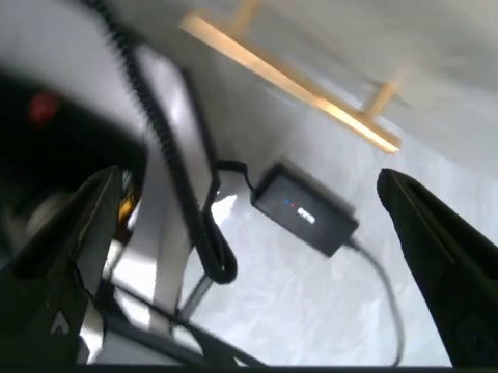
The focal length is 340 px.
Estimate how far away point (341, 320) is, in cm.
82.8
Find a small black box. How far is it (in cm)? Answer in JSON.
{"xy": [307, 207], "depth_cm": 70.0}
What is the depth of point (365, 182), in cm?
69.9
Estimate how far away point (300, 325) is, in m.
0.837
